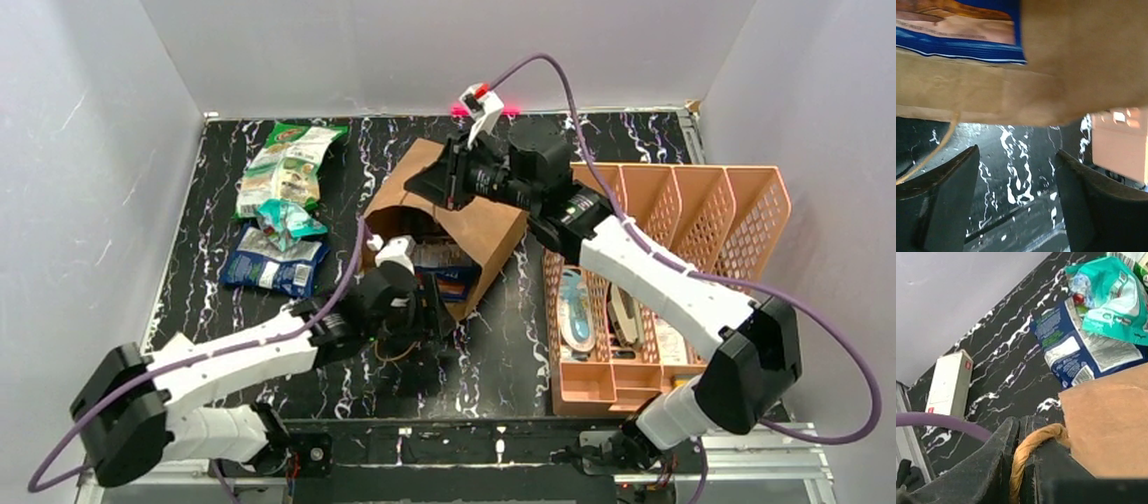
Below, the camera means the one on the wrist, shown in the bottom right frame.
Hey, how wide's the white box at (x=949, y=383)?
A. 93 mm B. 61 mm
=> B
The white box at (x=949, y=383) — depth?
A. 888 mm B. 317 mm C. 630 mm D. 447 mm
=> C
